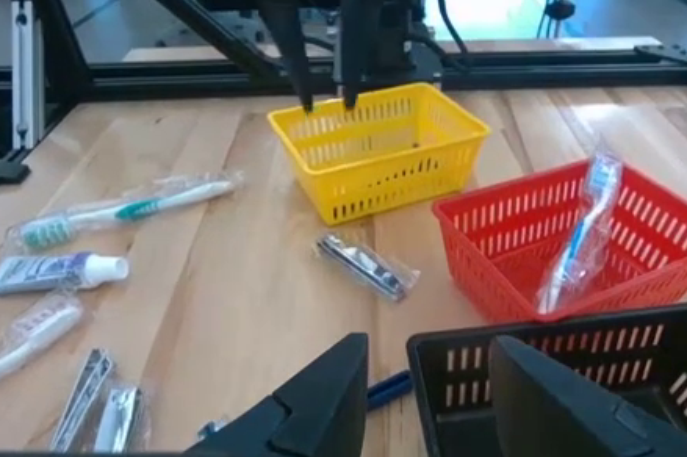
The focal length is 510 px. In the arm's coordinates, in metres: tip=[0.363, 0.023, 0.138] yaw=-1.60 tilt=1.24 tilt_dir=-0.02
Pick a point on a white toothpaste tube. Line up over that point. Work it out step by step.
White toothpaste tube: pixel (85, 269)
Spot straight below the gripper: below the picture
Offset right in the picture ≈ -0.217 m
Offset up in the picture ≈ 0.186 m
Picture right, in the arm's axes = (cos(yaw), sin(yaw)) = (cos(-1.60), sin(-1.60)) = (-0.029, -1.000)
Picture up, in the arm's axes = (-sin(yaw), cos(yaw)) = (1.000, -0.029)
Move = offset right × picture right + offset up × picture up = -0.217 × (-0.029, -1.000) + 0.186 × (1.000, -0.029) = (0.192, 0.212) m
Target = tip + move = (0.363, 0.023) + (0.192, 0.212) = (0.555, 0.235) m
Length of the move = √(0.192² + 0.212²) = 0.286 m
Already lined up (within 0.02 m)? 0.286 ≥ 0.02, so no
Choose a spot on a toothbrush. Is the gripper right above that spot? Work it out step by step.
Toothbrush: pixel (49, 232)
Spot straight below the gripper: below the picture
Offset right in the picture ≈ -0.270 m
Offset up in the picture ≈ 0.235 m
Picture right, in the arm's axes = (cos(yaw), sin(yaw)) = (cos(-1.60), sin(-1.60)) = (-0.029, -1.000)
Picture up, in the arm's axes = (-sin(yaw), cos(yaw)) = (1.000, -0.029)
Move = offset right × picture right + offset up × picture up = -0.270 × (-0.029, -1.000) + 0.235 × (1.000, -0.029) = (0.243, 0.263) m
Target = tip + move = (0.363, 0.023) + (0.243, 0.263) = (0.606, 0.286) m
Length of the move = √(0.243² + 0.263²) = 0.358 m
Lined up (within 0.02 m)? 0.358 ≥ 0.02, so no
